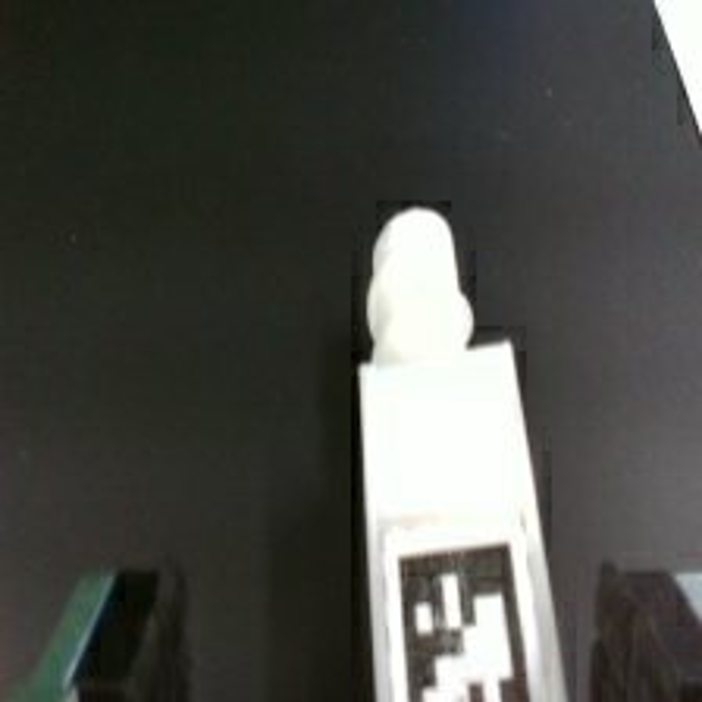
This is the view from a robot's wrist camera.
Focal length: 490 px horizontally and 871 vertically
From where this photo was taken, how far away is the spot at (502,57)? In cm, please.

Roughly 16.8 cm

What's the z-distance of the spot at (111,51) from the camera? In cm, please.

Roughly 17.7 cm

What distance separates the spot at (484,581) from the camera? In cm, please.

Roughly 8.6 cm

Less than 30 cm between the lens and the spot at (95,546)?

Yes

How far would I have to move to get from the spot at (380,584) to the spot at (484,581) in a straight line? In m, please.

Roughly 0.018 m

